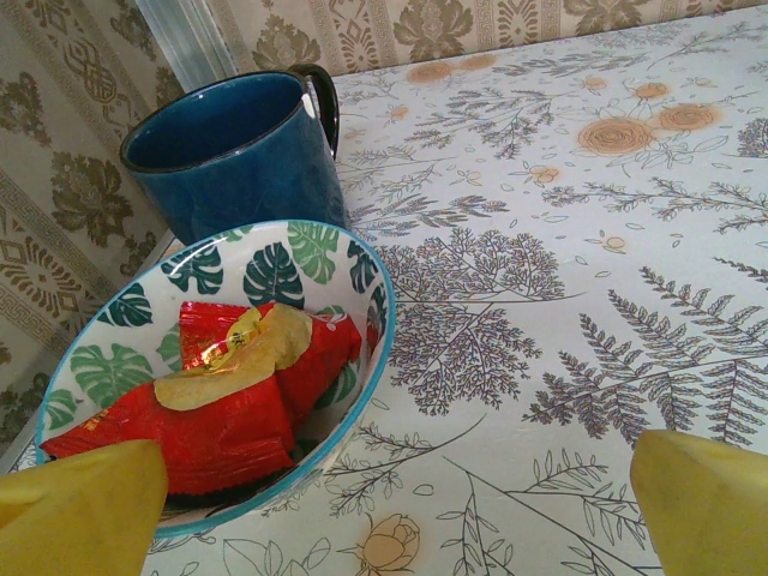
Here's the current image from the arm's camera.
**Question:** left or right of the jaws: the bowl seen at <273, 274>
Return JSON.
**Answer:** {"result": "left"}

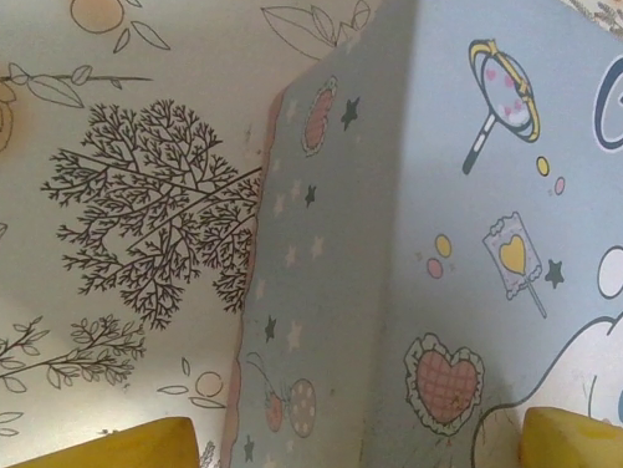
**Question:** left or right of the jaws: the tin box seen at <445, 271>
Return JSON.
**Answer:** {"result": "right"}

